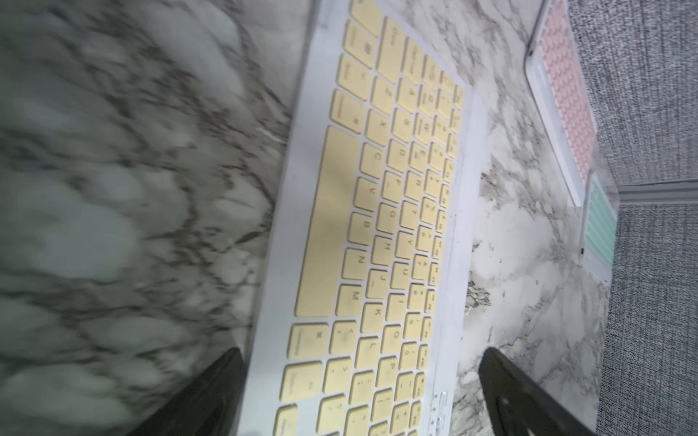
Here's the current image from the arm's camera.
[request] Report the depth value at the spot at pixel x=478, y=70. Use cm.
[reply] 16.6 cm
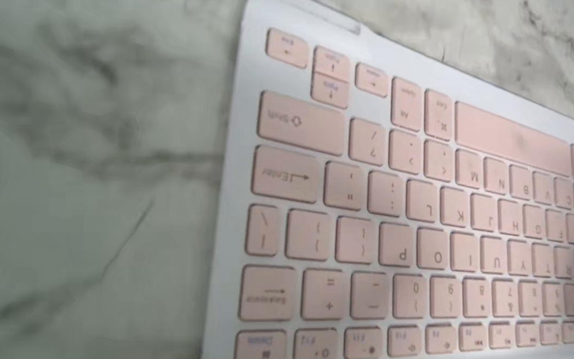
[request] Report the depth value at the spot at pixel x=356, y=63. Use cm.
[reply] 13.5 cm
